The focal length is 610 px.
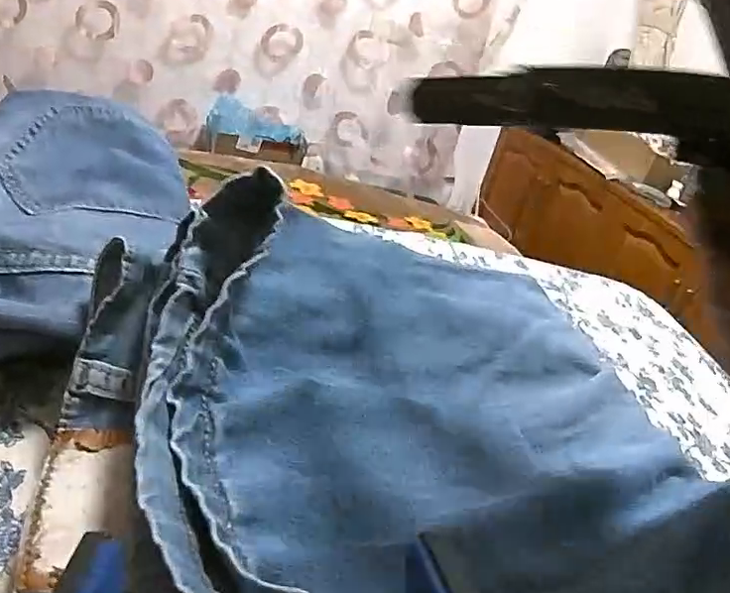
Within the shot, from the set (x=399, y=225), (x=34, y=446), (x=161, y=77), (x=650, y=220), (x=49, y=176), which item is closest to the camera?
(x=34, y=446)

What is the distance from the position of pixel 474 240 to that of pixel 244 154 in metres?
0.787

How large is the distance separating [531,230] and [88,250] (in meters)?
2.102

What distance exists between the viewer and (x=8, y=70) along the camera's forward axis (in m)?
1.675

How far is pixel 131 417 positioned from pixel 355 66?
81.82 inches

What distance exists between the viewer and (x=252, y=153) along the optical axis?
1874mm

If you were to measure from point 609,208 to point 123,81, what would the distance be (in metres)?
1.624

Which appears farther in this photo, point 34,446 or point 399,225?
point 399,225

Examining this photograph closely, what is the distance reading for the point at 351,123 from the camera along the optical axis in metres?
2.179

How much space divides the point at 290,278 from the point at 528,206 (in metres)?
2.123

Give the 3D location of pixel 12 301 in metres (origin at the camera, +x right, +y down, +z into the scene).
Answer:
(-0.133, -0.002, 0.205)

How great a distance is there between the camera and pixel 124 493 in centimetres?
17.4

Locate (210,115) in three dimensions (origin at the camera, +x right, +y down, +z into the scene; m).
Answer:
(-0.508, -0.636, 1.996)

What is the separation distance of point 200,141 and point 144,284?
6.324 feet

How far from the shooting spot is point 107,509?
166 mm

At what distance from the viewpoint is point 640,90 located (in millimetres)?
144

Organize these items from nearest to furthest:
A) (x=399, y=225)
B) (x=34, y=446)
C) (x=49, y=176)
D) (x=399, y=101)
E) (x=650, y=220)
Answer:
(x=34, y=446) → (x=49, y=176) → (x=399, y=225) → (x=650, y=220) → (x=399, y=101)

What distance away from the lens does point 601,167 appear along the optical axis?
1890mm

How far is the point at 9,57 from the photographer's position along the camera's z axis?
65.10 inches

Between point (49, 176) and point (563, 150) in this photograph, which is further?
point (563, 150)

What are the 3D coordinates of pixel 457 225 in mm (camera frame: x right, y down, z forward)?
(247, -190, 1601)

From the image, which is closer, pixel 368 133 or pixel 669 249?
pixel 669 249

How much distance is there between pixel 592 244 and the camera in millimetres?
1896
